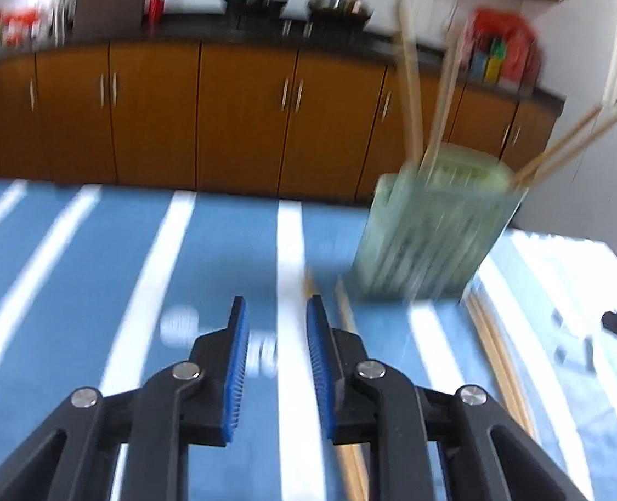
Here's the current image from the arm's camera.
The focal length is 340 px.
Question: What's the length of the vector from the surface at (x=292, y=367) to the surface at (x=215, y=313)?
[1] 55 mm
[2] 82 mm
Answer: [2]

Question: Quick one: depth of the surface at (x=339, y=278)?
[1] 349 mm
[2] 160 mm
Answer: [1]

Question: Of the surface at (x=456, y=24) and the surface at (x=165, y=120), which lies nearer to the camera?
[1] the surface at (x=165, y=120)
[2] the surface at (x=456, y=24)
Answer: [1]

